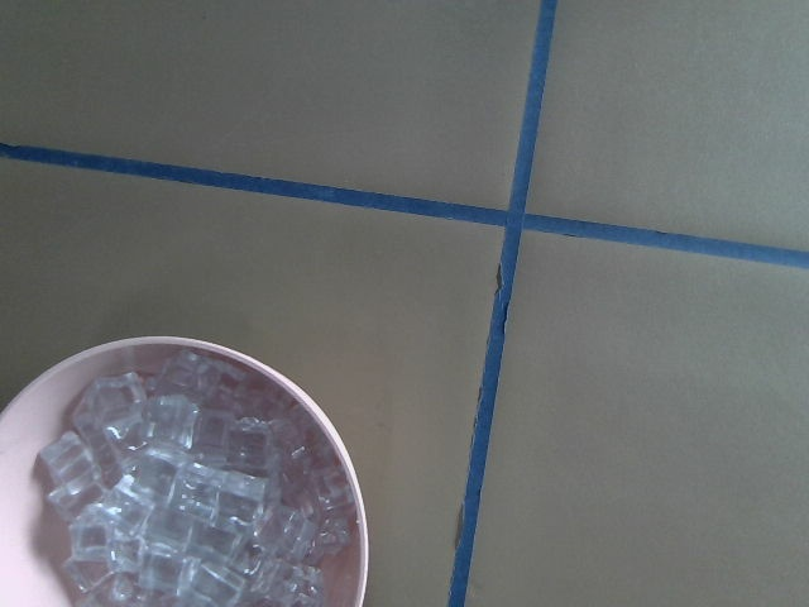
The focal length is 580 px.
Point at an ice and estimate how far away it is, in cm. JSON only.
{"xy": [170, 416], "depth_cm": 31.6}
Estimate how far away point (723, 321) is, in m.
0.359
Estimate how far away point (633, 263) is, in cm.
36.3
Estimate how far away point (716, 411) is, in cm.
35.9
